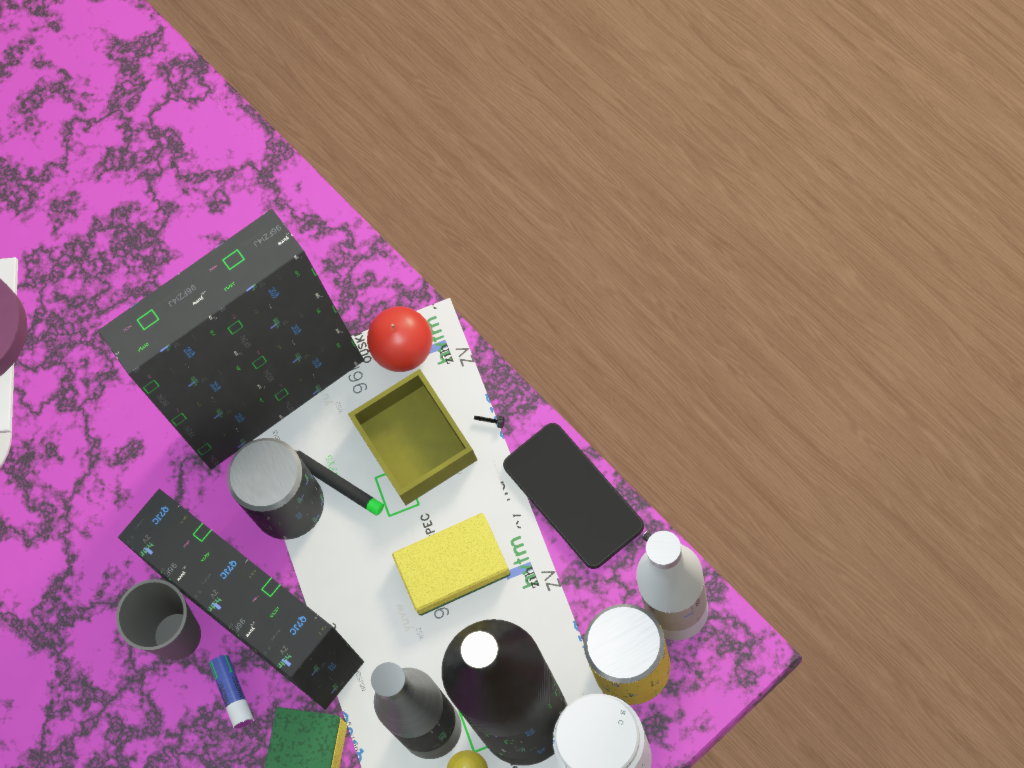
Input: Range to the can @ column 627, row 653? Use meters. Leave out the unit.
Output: 1.93
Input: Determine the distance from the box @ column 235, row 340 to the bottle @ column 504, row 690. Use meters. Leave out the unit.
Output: 0.43
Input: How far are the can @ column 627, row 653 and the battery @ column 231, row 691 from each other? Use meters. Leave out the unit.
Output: 0.40
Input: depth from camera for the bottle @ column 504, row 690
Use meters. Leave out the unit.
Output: 1.78
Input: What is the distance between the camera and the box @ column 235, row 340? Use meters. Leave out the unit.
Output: 1.97
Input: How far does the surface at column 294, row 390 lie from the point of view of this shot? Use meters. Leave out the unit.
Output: 2.13
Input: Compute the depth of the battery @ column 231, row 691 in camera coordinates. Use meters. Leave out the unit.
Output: 2.06
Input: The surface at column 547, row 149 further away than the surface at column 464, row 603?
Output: yes
